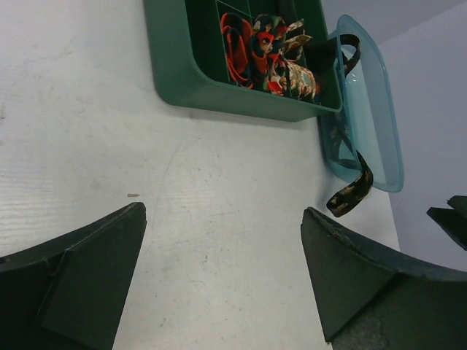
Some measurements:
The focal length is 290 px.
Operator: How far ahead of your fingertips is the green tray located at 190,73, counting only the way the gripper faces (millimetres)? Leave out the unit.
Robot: 166
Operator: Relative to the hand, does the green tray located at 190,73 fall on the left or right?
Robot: left
